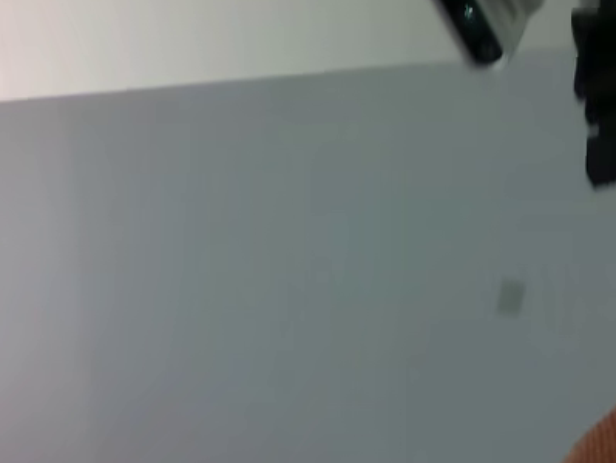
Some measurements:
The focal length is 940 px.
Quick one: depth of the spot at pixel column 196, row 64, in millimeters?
~2006 millimeters.

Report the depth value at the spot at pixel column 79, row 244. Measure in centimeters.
~75.8 centimeters.

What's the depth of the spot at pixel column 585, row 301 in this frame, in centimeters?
~69.2 centimeters.

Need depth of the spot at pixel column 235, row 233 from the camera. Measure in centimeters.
~73.2 centimeters.

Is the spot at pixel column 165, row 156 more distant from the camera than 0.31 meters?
Yes.

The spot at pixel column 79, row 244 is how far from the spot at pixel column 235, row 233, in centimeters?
~13.0 centimeters.

